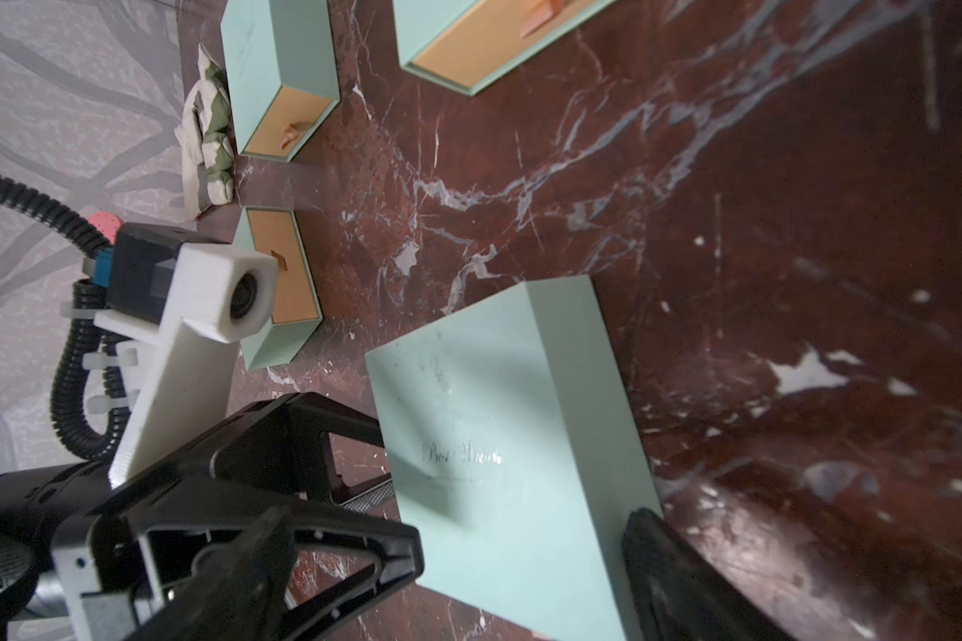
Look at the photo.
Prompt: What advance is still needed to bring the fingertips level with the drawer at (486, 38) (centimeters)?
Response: I'd say 8.1 centimeters.

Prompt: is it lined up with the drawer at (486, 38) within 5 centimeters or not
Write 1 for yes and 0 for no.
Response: 0

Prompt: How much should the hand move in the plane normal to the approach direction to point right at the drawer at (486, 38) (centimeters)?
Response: You'd move 0.9 centimeters to the right and 10.7 centimeters up.

